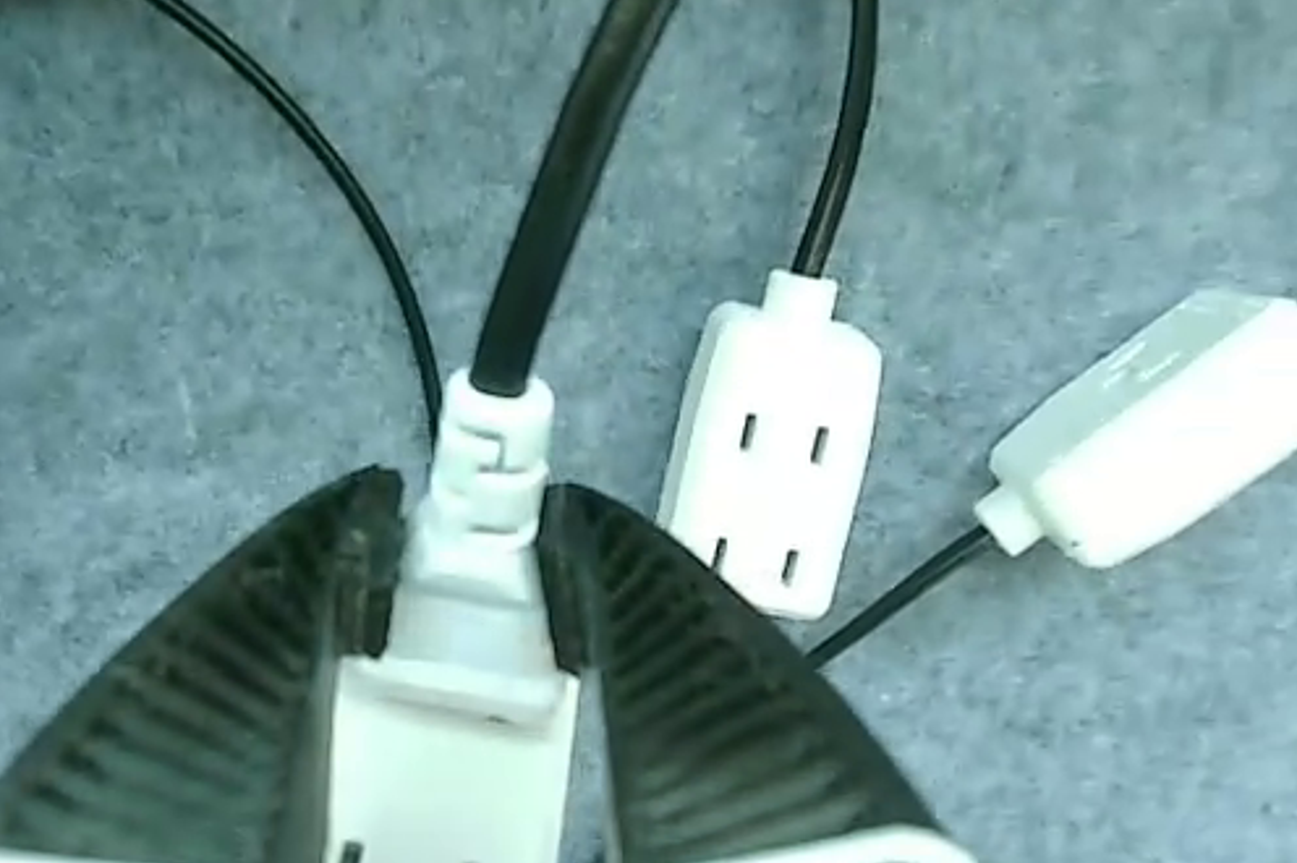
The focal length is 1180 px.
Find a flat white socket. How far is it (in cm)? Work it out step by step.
Pixel: (777, 448)
Edges: (680, 420), (866, 463)
Size in the image = sqrt((866 - 680)**2 + (463 - 420)**2) = 191 px
Real size ~ 3.2 cm
Distance from the camera = focal length * real size / size in the image = 1180 * 3.2 / 191 = 19.8 cm
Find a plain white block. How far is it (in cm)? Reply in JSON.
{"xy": [1172, 427], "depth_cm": 18.4}
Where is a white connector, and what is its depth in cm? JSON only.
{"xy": [477, 621], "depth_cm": 12.0}
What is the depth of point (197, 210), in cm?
22.0
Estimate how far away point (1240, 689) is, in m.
0.215
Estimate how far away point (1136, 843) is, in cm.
22.0
